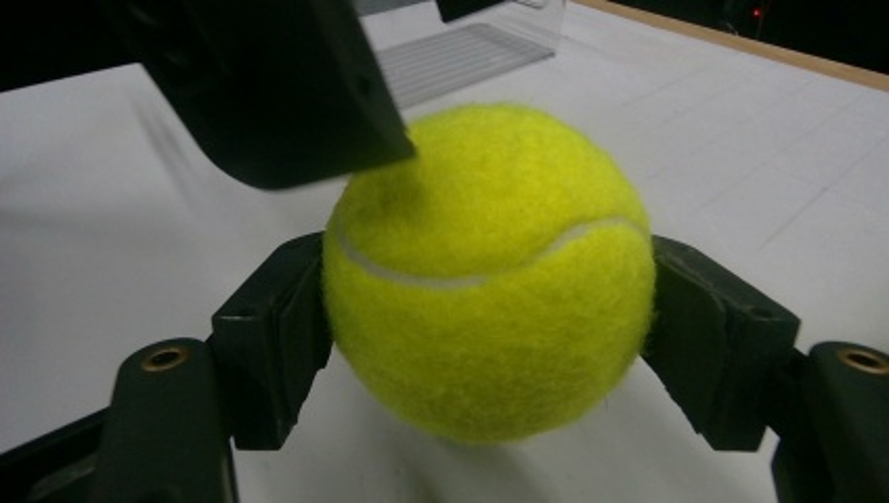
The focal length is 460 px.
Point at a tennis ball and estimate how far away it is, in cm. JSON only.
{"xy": [489, 277], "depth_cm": 5.6}
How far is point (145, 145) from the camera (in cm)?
25.9
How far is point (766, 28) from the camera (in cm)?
148.2
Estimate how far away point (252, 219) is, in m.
0.21
